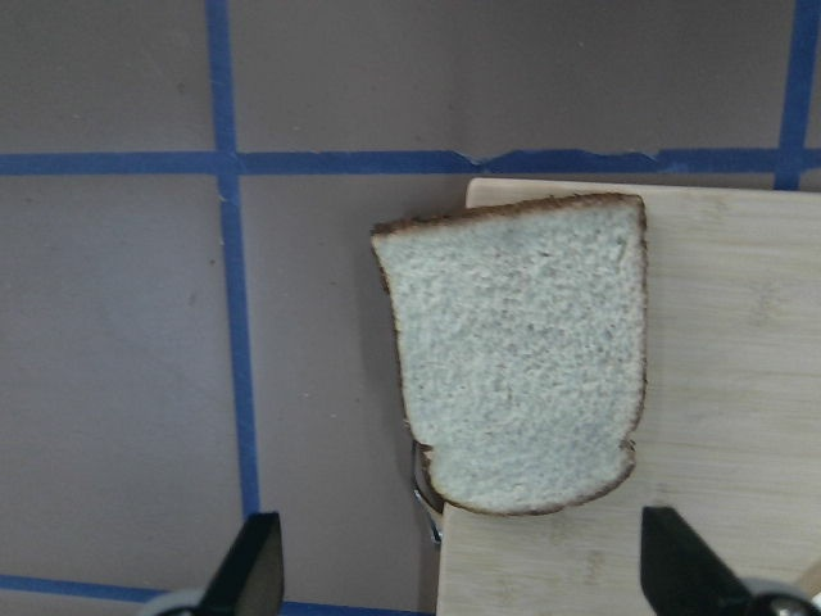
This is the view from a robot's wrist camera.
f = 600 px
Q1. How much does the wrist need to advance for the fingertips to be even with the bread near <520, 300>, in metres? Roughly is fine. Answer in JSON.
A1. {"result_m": 0.08}

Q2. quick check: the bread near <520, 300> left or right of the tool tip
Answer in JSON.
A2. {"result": "right"}

